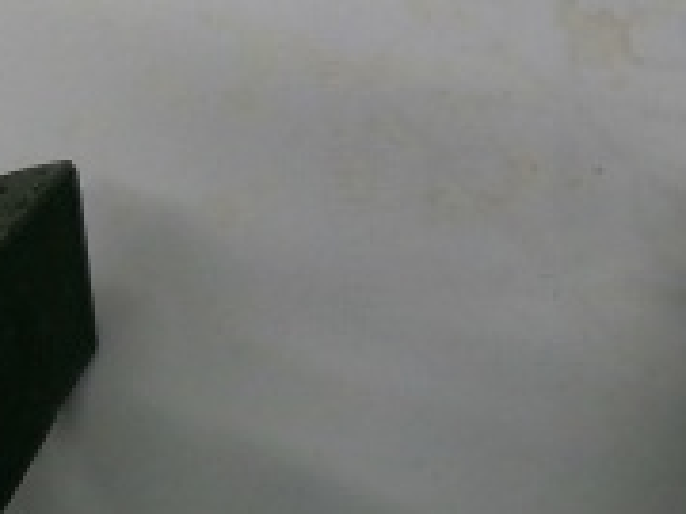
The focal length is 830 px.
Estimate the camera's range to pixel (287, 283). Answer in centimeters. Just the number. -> 10.4
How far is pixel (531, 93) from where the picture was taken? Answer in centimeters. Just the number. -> 11.5
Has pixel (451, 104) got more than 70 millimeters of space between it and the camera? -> yes
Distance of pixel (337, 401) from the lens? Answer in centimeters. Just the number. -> 9.9
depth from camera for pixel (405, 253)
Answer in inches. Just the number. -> 4.2
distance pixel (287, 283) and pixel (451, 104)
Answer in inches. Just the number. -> 1.4
